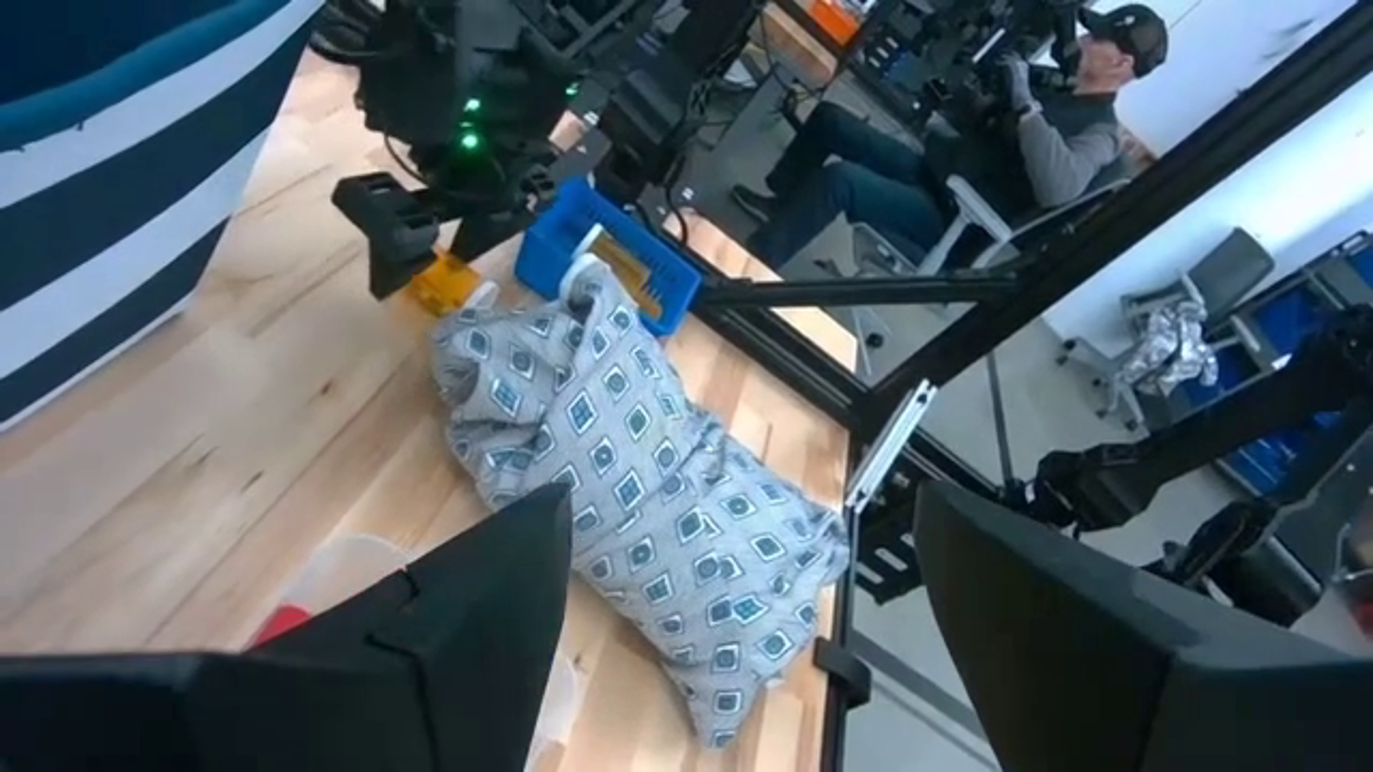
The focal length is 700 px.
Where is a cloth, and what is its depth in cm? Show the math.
Location: (1170, 357)
Edge pixels: (1153, 311), (1171, 389)
Span in the image = √((1171 − 1153)² + (389 − 311)²) = 80 px
Real span ≈ 52.1 cm
Distance from the camera = focal length × real span / span in the image = 700 × 52.1 / 80 = 455.9 cm
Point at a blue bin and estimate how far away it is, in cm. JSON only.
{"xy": [584, 211], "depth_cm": 65.7}
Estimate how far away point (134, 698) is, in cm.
3.5
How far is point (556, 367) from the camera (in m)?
0.410
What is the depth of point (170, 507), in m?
0.353
